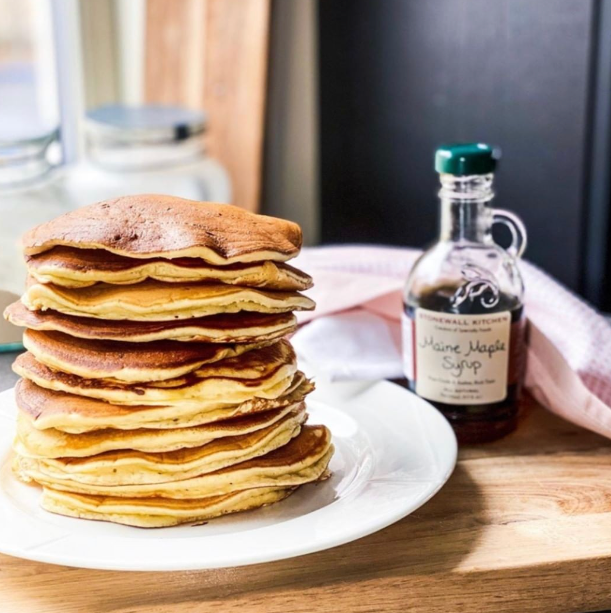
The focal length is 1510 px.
Q: i need the depth for the bottom pancake seen at <158, 505>
Options: 135.9 cm | 190.8 cm | 96.8 cm | 68.9 cm
A: 68.9 cm
Q: Distance of the spot at pixel <107, 498> from camera < 50 cm?
Options: No | Yes
A: No
Q: How much farther than the golden brown pancake seen at <226, 479> is the spot at pixel <388, 304> from the camera?
Options: 21.9 cm | 10.5 cm
A: 21.9 cm
Q: Can you tell how far the green bottle cap is from the camera?
Options: 127.5 cm | 209.1 cm | 77.7 cm
A: 77.7 cm
Q: need distance the golden brown pancake seen at <226, 479> to the green bottle cap seen at <466, 159>
Options: 11.1 cm | 21.3 cm
A: 21.3 cm
Q: Quick one: depth of the spot at pixel <209, 246>?
Options: 67.0 cm | 108.9 cm
A: 67.0 cm
Q: What's the distance between the spot at pixel <107, 498> and the bottom pancake seen at <158, 505>?
Options: 2.5 cm | 4.3 cm | 7.5 cm | 1.4 cm
A: 2.5 cm
